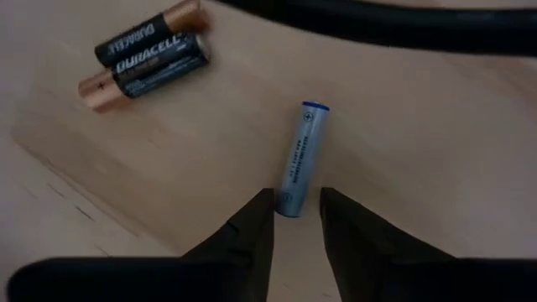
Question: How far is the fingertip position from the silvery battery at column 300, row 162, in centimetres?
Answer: 1.9

